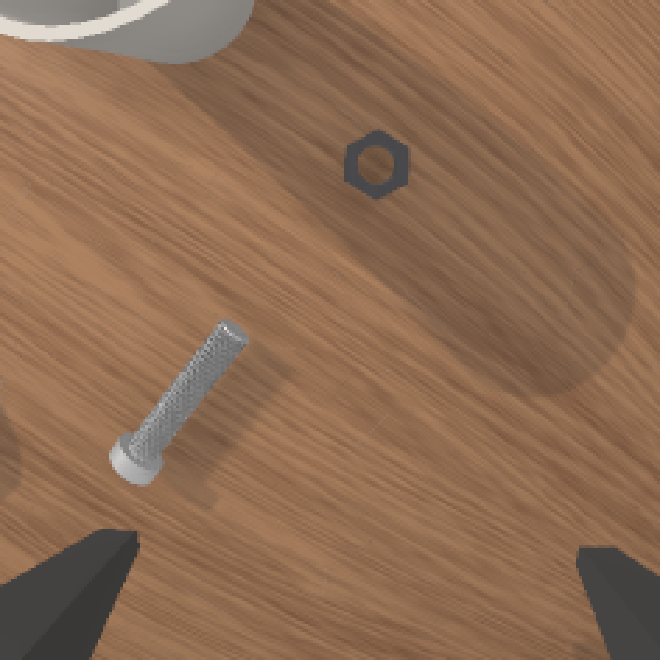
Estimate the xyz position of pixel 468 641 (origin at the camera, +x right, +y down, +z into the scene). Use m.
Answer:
(0.062, 0.141, 0.240)

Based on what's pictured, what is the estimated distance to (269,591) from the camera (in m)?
0.230

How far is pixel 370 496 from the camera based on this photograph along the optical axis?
219mm

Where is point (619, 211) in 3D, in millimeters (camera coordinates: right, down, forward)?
(101, -45, 192)

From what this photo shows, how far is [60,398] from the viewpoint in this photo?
20.6 cm

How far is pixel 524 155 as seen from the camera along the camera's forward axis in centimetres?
18.7

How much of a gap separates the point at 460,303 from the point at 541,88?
0.080 metres

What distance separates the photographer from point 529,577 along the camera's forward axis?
23.1 cm

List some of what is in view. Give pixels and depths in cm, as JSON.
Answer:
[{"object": "nut", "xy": [392, 146], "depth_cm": 17.7}, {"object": "bolt", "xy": [177, 404], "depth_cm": 19.2}]

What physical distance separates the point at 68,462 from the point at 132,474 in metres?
0.038

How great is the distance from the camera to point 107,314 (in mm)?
199

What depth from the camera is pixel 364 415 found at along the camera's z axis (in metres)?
0.210

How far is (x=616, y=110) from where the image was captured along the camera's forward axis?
183 millimetres
